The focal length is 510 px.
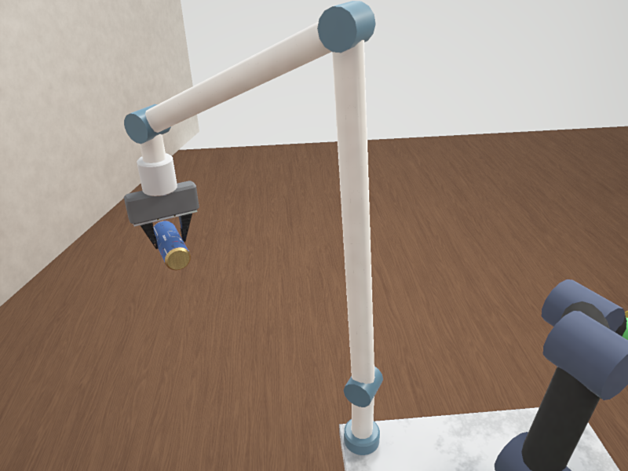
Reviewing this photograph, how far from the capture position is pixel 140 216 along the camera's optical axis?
3.354 ft

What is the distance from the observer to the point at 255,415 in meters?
2.212

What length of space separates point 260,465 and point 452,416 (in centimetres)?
111.8

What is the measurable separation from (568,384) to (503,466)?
21.6 cm

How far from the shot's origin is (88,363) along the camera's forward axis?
2.506 m

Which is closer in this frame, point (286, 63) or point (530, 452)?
point (286, 63)

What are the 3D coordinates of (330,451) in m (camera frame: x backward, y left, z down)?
(-2.049, -0.067, 0.862)

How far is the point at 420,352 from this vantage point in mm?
2518

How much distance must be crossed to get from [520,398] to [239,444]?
4.040 feet

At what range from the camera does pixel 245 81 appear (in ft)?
2.588

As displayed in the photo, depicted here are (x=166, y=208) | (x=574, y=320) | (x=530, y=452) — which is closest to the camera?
(x=574, y=320)

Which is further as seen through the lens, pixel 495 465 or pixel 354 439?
pixel 354 439

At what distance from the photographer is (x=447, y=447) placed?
107.8cm

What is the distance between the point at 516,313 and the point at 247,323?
1.439 meters

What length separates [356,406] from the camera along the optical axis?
101.8cm

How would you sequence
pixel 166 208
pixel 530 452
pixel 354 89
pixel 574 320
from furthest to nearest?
1. pixel 166 208
2. pixel 530 452
3. pixel 574 320
4. pixel 354 89

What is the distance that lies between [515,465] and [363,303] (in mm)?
381

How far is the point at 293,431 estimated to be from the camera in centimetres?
213.7

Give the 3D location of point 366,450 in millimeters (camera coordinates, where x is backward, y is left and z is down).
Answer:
(-1058, -109, 443)

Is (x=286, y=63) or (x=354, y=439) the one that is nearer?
(x=286, y=63)

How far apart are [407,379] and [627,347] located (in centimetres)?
170.6

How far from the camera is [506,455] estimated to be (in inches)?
35.31

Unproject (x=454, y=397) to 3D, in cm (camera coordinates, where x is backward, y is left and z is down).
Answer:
(-226.9, -61.9, 71.6)
